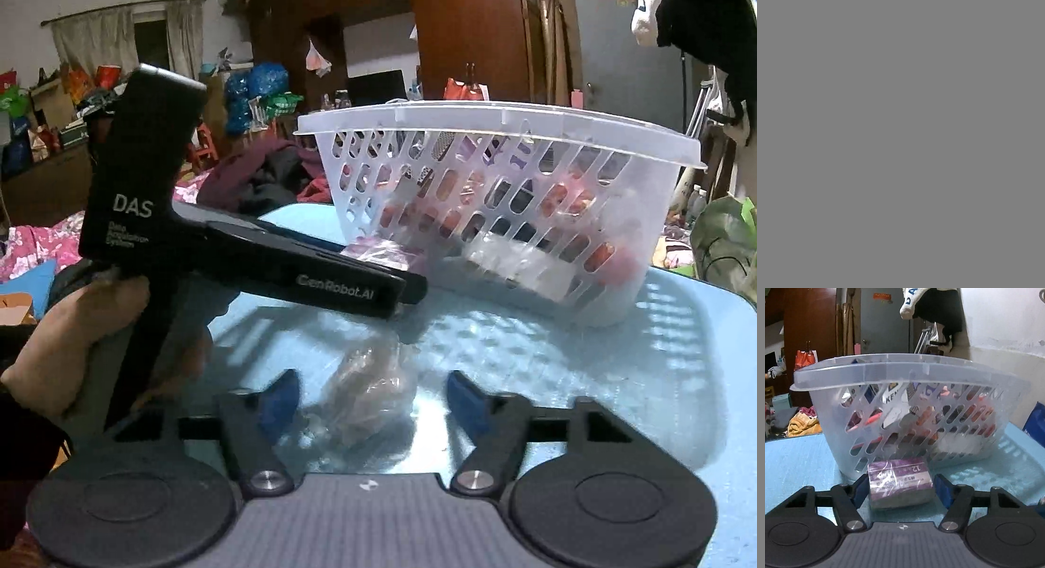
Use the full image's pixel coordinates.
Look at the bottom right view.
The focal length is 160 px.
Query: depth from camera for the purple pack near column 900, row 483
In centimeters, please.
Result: 13.7
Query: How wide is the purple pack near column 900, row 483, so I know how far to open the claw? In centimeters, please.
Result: 5.6
